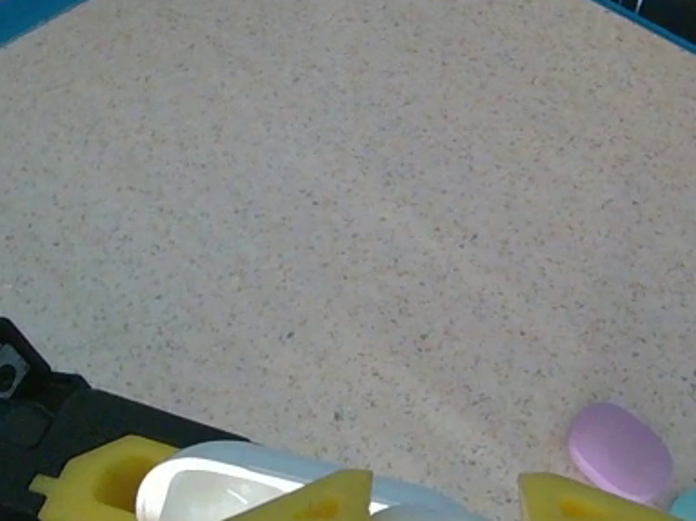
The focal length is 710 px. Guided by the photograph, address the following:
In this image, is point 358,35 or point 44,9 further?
point 44,9

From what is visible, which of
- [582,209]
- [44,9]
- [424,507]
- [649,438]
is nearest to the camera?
[424,507]

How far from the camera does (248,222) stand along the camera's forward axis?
0.517m

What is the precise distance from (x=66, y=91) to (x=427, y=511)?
23.36 inches

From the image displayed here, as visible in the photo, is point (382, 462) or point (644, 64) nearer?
point (382, 462)

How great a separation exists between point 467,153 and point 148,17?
0.323 metres

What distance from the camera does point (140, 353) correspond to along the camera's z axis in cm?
47.0

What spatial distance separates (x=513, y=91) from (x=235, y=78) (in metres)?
0.229

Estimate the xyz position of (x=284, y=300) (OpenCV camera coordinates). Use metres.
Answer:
(-0.041, 0.026, 0.479)

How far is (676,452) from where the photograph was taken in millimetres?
394

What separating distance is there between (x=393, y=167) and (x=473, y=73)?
0.119 m

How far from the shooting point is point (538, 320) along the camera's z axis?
450 mm

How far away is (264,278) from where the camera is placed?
0.490 meters

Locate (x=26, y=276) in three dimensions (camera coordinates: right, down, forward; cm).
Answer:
(-21.6, 1.1, 51.1)

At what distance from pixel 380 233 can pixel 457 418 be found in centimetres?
14.4

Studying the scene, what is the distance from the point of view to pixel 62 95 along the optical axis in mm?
607

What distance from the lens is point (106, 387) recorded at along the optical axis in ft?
1.505

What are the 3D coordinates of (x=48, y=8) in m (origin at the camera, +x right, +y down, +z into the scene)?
(-0.272, -0.232, 0.681)

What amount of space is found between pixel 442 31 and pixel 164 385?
1.211 ft

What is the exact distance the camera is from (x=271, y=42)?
619 mm

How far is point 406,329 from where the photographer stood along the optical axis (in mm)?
458

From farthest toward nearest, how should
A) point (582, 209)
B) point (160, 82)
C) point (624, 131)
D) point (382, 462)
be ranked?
point (160, 82)
point (624, 131)
point (582, 209)
point (382, 462)

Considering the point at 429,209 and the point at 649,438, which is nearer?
the point at 649,438
